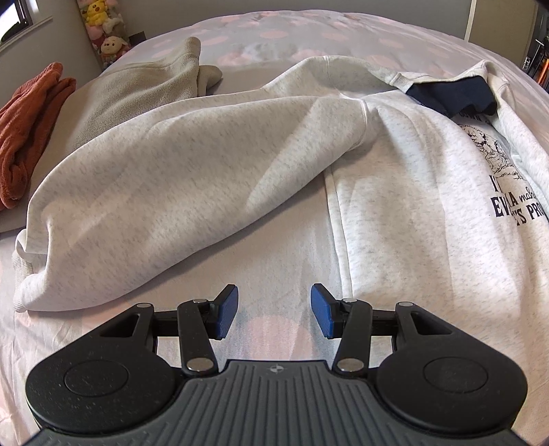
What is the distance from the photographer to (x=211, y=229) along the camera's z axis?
0.201m

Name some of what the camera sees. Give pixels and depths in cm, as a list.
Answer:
- light grey sweatshirt (405, 192): 22.0 cm
- beige garment (137, 92): 25.9 cm

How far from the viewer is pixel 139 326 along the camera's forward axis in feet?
0.255

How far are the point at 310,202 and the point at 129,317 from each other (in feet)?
0.577

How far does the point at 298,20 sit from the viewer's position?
0.566 metres

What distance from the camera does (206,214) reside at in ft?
0.659

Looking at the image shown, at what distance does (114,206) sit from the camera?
0.597ft

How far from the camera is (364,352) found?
0.066 m

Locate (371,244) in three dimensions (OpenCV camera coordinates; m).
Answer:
(0.075, 0.014, 0.188)

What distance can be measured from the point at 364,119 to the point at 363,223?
108 millimetres

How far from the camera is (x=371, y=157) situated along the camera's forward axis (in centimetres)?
24.4

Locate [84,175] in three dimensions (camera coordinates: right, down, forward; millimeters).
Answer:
(-166, -45, 173)

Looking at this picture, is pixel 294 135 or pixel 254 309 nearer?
pixel 254 309

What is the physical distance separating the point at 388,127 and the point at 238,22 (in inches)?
27.48

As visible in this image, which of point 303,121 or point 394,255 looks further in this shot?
point 303,121

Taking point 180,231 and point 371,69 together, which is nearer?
point 180,231

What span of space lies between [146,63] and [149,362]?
0.436 m

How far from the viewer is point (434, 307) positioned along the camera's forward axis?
0.158m
